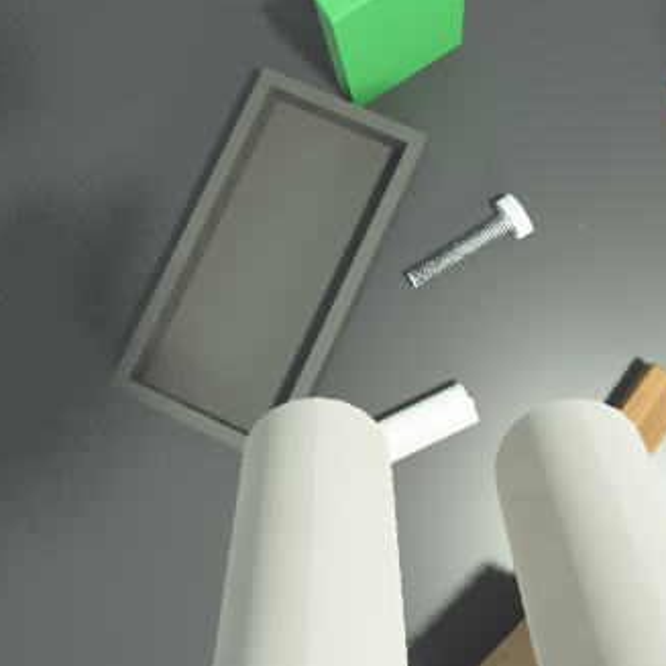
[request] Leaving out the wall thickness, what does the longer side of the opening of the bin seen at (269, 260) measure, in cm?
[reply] 14.3 cm
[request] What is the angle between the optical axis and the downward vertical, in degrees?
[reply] 8°
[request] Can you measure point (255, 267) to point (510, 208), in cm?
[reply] 11.7 cm
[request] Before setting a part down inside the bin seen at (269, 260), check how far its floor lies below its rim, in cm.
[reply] 2.1 cm
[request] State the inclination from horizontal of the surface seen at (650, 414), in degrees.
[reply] 0°
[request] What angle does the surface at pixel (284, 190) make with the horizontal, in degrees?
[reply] 0°
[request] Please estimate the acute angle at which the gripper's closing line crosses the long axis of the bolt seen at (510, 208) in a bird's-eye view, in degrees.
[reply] 32°
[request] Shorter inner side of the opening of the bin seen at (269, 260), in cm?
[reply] 6.7 cm
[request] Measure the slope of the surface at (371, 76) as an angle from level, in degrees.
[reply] 90°
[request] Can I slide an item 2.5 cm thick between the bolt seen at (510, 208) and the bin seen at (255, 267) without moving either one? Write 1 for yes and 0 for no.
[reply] 0
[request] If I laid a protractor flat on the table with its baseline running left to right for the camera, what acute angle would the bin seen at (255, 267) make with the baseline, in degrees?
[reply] 65°
